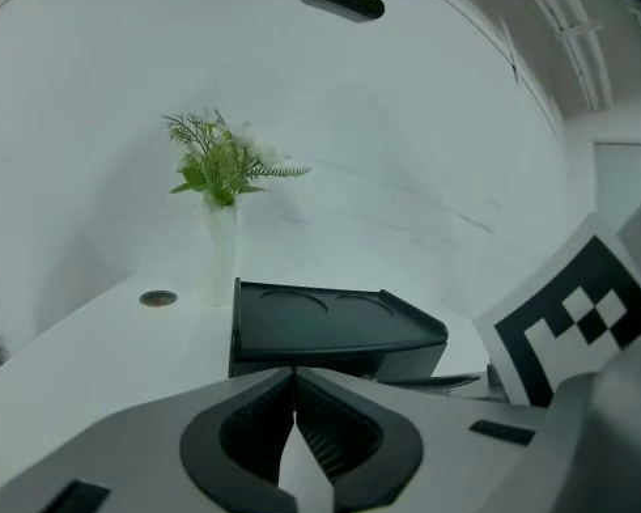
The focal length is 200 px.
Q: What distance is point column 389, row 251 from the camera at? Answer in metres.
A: 0.513
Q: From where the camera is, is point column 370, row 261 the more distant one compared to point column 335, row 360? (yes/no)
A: Yes
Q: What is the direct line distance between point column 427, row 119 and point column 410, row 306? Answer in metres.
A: 0.544
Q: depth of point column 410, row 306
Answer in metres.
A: 0.257
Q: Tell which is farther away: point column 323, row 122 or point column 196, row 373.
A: point column 323, row 122
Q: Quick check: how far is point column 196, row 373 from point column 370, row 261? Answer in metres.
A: 0.438
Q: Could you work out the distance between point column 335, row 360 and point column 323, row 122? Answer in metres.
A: 0.459
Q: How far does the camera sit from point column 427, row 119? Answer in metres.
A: 0.486
